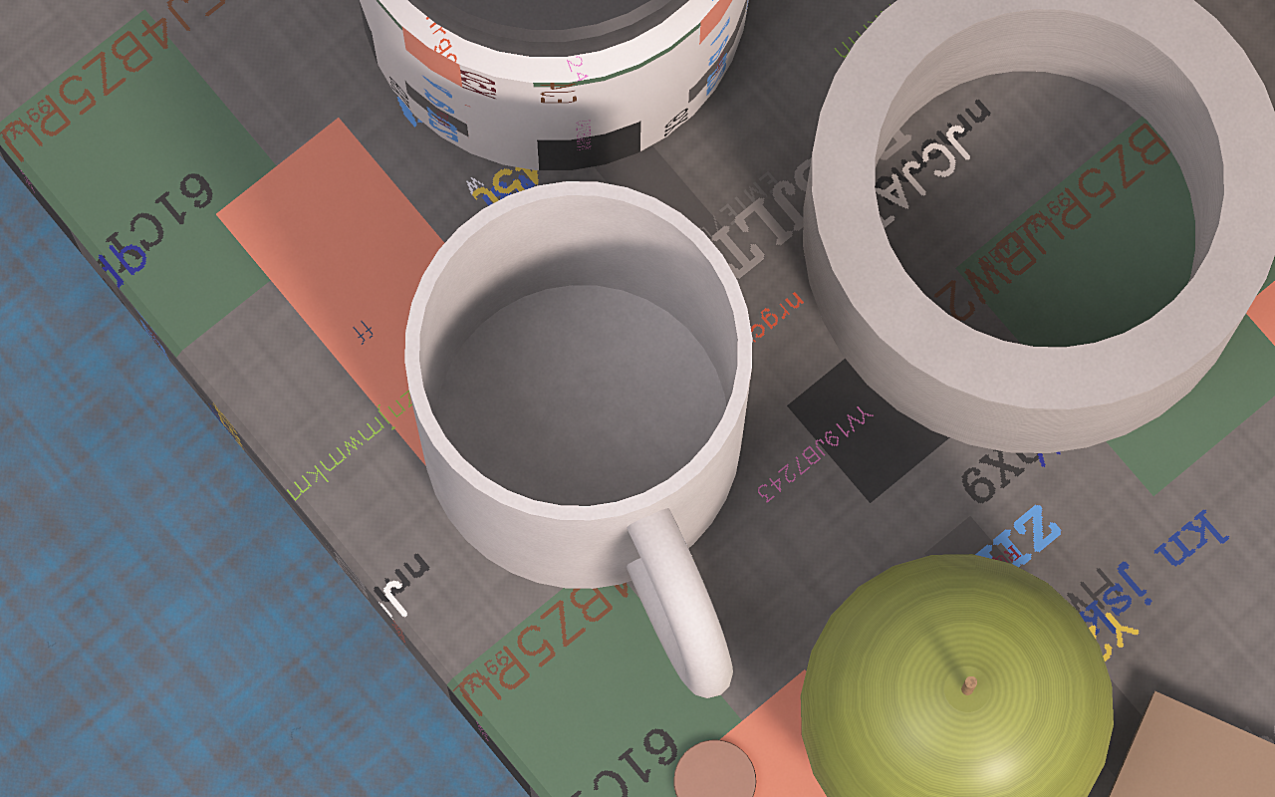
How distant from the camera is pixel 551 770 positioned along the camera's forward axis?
3.178 ft

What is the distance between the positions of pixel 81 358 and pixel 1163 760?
0.831 metres

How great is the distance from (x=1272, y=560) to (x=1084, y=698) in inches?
3.19

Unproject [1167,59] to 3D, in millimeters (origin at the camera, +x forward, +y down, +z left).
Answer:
(955, -74, -116)

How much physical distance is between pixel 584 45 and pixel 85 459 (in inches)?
32.68

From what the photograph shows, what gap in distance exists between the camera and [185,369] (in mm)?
990

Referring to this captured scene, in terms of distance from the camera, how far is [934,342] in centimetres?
94.0

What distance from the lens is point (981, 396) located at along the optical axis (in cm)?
93.8

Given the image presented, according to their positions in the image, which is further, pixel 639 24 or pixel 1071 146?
pixel 1071 146

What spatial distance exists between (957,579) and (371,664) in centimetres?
78.9

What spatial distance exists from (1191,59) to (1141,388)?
0.075 metres

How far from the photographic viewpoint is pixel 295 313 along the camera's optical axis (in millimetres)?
990

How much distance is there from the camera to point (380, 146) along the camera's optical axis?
39.31 inches

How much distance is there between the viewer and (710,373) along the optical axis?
0.984 m

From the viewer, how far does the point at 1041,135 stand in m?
1.000

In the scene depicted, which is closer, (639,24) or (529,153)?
(639,24)

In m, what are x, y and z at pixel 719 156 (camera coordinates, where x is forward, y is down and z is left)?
(0.998, -0.055, -0.019)

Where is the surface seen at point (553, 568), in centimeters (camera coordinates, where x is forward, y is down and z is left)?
(95.5, 3.7, 1.8)

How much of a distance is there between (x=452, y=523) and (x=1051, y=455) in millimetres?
136

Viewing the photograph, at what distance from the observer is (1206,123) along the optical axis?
957 millimetres
